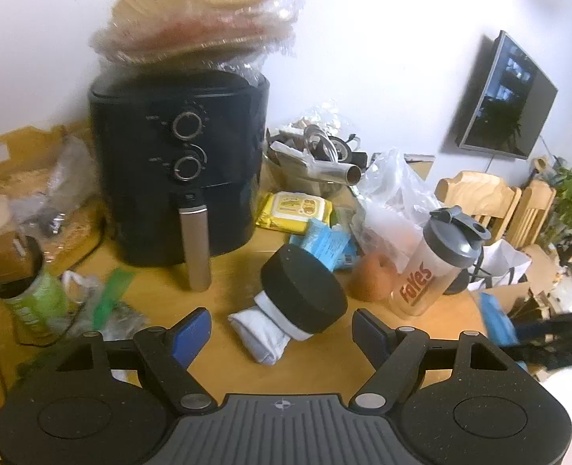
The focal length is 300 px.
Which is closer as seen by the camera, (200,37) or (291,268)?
(200,37)

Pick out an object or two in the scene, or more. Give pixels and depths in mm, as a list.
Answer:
- folded white cloth (260, 335): 339 mm
- air fryer (177, 168): 314 mm
- shaker bottle (439, 259): 351 mm
- yellow pack (292, 212): 534 mm

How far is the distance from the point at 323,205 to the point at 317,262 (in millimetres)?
155

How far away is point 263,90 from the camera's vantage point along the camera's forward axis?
33.8 cm

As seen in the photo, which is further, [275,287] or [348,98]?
[348,98]

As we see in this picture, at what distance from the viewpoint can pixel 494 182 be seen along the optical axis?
25.35 inches

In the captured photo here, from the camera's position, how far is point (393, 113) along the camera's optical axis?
0.876 m

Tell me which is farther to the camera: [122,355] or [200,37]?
[200,37]

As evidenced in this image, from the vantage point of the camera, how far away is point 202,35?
218 mm

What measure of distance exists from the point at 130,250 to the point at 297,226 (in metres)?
0.283

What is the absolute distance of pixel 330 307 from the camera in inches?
13.98

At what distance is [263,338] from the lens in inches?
13.30

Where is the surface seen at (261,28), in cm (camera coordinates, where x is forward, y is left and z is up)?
(25.0, 2.4, 20.9)

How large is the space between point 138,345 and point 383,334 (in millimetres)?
86

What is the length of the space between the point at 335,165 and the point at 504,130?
114.9 cm

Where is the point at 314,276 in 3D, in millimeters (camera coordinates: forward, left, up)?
(388, -38, -57)

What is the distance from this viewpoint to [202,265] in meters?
0.367

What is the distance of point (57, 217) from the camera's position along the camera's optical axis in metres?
0.423
